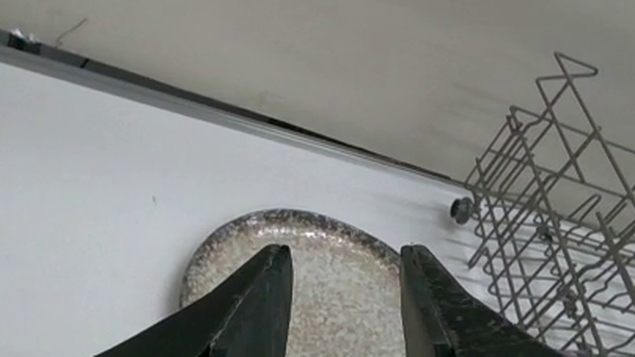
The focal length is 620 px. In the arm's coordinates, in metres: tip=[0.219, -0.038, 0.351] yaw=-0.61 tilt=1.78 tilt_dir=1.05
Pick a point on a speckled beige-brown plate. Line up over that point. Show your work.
Speckled beige-brown plate: pixel (348, 343)
Going straight down, the gripper lands: below the picture
Error right in the picture ≈ 0.126 m
Error up in the picture ≈ 0.256 m
Picture right, in the arm's axes = (cos(yaw), sin(yaw)) = (cos(-0.61), sin(-0.61)) = (0.820, -0.573)
Picture up, in the arm's axes = (-sin(yaw), cos(yaw)) = (0.573, 0.820)
Move = error right × picture right + error up × picture up = 0.126 × (0.820, -0.573) + 0.256 × (0.573, 0.820) = (0.250, 0.138) m
Target = tip + move = (0.219, -0.038) + (0.250, 0.138) = (0.469, 0.100) m
Distance to move = √(0.250² + 0.138²) = 0.286 m
Lined up before the move (within 0.02 m)? 0.286 ≥ 0.02, so no
